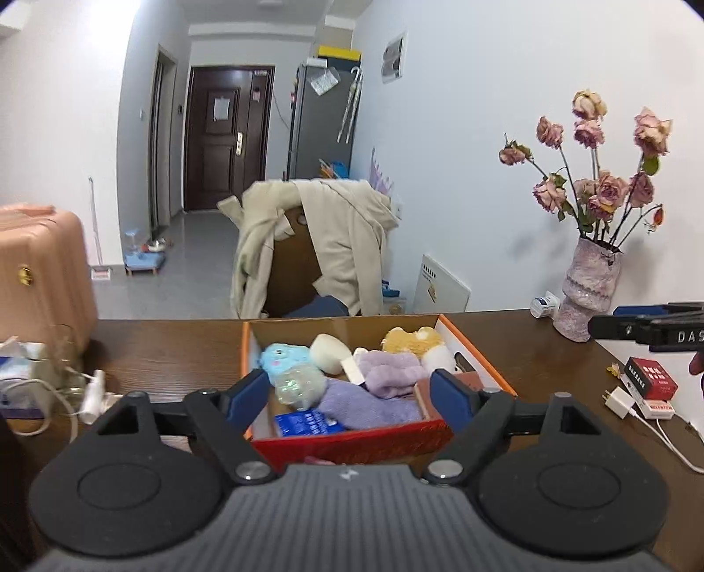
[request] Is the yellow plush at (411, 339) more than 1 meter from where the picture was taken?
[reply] No.
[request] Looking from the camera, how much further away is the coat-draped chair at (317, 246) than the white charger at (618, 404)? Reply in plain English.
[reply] Subtracting the depth of the white charger at (618, 404) from that of the coat-draped chair at (317, 246) gives 0.656 meters.
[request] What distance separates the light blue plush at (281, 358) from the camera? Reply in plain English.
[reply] In this image, the depth of the light blue plush at (281, 358) is roughly 0.444 meters.
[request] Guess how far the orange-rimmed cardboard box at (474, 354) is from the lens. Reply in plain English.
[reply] In this image, the depth of the orange-rimmed cardboard box at (474, 354) is roughly 0.454 meters.
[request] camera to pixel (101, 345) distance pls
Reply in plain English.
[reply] The distance from the camera to pixel (101, 345) comes out to 0.445 meters.
